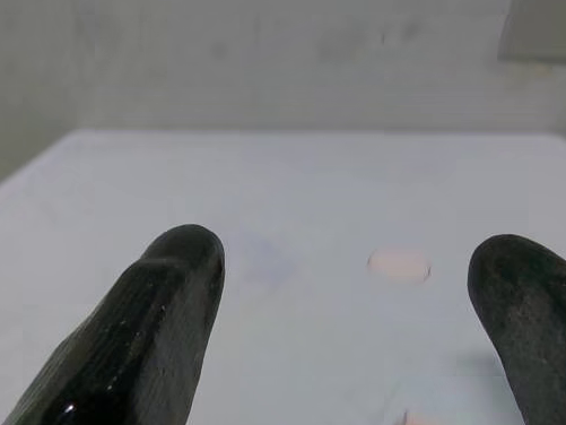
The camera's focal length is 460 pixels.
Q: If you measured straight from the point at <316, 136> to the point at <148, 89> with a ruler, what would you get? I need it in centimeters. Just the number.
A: 30.1
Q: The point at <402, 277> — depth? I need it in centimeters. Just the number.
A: 35.2
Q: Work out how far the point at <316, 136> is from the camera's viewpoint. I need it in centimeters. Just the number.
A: 83.0
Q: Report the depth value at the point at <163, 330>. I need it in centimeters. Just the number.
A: 6.7
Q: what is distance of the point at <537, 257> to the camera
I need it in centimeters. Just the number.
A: 8.2
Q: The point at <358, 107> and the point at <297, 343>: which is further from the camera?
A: point at <358, 107>
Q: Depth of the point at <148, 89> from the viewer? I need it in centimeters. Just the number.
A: 80.2
